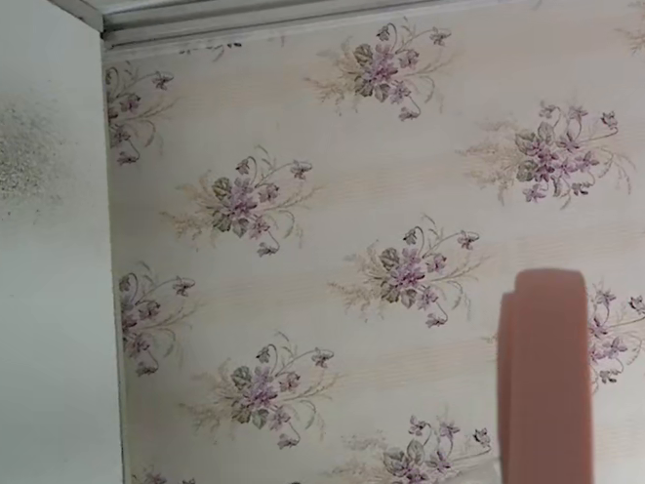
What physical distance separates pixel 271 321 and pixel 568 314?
774 mm

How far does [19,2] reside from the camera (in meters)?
0.738

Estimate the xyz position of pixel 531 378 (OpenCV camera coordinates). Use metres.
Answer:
(0.026, 0.016, 0.080)

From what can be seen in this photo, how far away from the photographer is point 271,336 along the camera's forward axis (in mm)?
846

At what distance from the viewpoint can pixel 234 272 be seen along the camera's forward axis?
865 mm

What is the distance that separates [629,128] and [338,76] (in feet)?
1.183

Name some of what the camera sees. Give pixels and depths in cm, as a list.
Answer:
- pink phone case [544,432]: 7.7 cm

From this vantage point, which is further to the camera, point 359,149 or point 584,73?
point 359,149

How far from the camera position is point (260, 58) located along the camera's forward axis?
0.872 metres

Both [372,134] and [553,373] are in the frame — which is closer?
[553,373]

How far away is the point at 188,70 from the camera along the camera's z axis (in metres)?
0.899

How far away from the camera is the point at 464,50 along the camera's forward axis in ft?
2.593

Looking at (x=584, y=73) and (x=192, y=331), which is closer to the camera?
(x=584, y=73)

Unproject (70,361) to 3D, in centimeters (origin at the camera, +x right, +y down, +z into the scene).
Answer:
(-21.5, 10.3, 73.6)

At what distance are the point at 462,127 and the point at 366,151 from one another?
0.389ft

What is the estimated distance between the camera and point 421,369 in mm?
788

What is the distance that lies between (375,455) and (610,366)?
290mm

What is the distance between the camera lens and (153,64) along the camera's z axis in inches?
35.94
